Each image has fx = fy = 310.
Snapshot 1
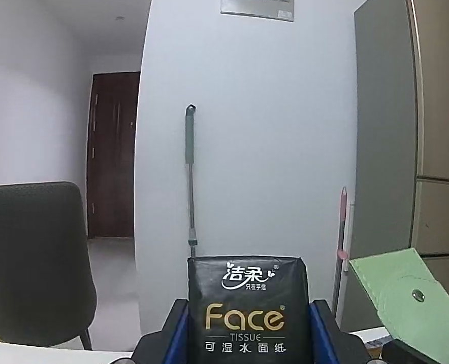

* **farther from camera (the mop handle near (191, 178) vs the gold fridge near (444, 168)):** mop handle
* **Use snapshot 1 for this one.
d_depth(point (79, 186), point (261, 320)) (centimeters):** 356.0
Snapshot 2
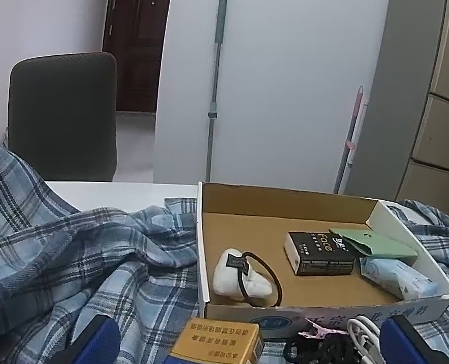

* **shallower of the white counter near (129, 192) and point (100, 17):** white counter near (129, 192)
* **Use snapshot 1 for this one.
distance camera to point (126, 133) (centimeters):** 378.7
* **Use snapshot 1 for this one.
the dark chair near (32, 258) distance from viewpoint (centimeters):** 76.7
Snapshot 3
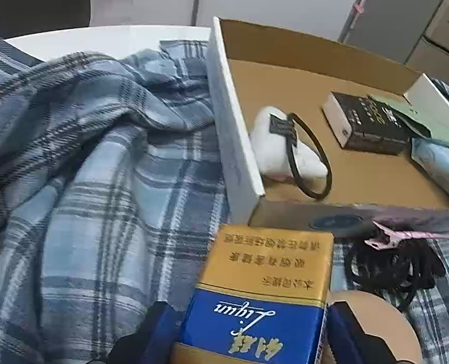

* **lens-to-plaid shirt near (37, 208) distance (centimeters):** 12.5
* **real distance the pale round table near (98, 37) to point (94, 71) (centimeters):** 16.3
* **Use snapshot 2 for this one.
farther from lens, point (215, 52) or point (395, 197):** point (215, 52)
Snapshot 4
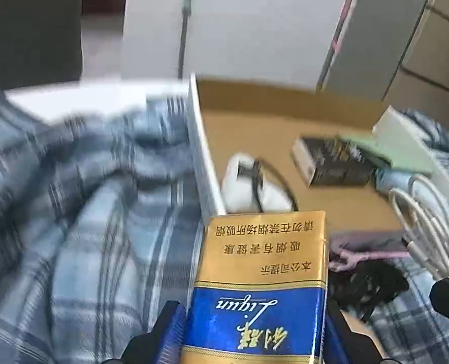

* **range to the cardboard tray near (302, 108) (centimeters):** 32.7
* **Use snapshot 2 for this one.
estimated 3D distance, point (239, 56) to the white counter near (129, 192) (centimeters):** 104.1
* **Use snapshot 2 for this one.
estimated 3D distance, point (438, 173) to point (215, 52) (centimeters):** 101.3
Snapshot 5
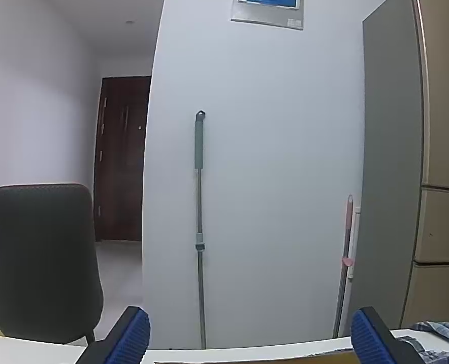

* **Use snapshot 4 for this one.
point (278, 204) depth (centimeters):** 21.1
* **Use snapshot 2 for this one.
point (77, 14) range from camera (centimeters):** 268.8
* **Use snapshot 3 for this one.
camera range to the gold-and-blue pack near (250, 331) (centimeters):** 10.3
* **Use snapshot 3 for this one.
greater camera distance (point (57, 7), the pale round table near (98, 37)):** point (57, 7)
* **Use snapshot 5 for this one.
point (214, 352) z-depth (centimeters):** 33.7
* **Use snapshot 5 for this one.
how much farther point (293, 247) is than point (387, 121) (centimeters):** 22.1
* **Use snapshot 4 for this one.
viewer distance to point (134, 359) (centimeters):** 7.9
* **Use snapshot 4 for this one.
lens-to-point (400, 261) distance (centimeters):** 21.8
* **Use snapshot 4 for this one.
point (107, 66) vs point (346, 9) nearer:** point (346, 9)
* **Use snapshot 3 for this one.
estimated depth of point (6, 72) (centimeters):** 13.4
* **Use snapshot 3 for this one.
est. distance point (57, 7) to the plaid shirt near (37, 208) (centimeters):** 88.7
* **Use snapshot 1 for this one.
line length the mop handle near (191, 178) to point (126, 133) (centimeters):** 282.1
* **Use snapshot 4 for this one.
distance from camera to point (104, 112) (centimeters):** 30.3
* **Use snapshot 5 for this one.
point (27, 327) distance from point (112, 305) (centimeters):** 140.6
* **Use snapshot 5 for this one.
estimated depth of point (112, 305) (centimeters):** 209.5
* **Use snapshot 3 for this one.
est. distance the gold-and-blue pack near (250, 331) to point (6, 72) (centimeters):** 17.8
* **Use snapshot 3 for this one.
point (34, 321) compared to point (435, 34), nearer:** point (34, 321)
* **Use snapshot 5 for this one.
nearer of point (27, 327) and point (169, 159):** point (27, 327)
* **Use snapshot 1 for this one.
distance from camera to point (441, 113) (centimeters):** 81.2
